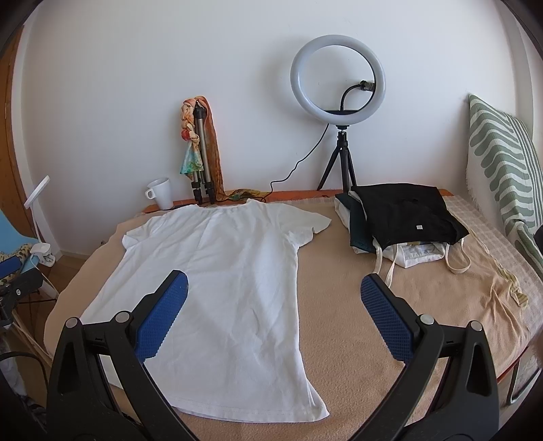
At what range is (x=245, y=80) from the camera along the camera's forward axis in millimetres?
513

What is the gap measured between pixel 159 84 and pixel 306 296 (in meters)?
0.719

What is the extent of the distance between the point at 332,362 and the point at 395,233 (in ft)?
0.804

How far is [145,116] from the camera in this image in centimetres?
56.1

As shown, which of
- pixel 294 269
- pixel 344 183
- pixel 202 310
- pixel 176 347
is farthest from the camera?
pixel 344 183

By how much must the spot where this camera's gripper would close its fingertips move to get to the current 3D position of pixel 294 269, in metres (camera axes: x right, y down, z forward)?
(0.036, 0.061, 0.218)

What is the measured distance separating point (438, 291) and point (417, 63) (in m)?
0.680

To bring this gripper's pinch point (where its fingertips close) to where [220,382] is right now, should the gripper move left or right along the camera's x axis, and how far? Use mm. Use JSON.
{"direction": "left", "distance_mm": 64}

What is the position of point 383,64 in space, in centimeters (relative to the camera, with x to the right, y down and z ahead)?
(34.1, -45.8, 45.2)

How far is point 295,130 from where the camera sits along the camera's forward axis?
583 millimetres

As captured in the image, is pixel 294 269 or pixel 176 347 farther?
pixel 294 269

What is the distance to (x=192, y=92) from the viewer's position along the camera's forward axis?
1.736 ft

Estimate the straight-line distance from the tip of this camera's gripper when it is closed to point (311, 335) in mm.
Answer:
175

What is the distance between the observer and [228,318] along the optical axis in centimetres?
26.8

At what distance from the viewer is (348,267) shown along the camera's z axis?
1.131 feet

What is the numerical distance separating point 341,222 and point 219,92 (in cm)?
50.1

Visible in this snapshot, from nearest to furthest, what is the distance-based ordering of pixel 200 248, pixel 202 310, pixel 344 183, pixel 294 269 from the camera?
pixel 202 310 < pixel 294 269 < pixel 200 248 < pixel 344 183

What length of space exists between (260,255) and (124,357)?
34.1cm

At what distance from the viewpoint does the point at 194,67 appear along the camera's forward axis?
48.8 centimetres

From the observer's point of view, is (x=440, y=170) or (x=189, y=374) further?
(x=440, y=170)

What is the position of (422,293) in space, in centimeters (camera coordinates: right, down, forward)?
(24.6, 13.3, 25.9)

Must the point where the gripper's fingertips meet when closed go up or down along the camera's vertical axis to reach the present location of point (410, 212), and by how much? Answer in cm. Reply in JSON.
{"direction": "up", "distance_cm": 3.7}

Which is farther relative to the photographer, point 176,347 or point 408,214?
point 408,214

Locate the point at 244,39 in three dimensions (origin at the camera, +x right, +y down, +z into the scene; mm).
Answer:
(-82, -505, 445)

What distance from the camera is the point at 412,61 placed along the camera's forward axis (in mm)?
425

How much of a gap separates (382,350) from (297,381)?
0.375ft

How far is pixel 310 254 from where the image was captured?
38.9cm
